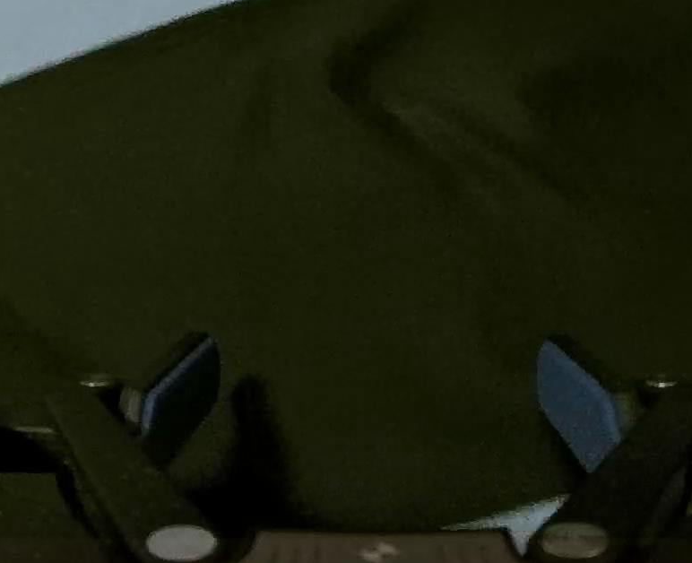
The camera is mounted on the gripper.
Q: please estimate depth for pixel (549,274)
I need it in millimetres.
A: 205 mm
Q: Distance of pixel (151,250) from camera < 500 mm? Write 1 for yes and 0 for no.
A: 1
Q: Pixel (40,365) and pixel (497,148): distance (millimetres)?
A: 170 mm
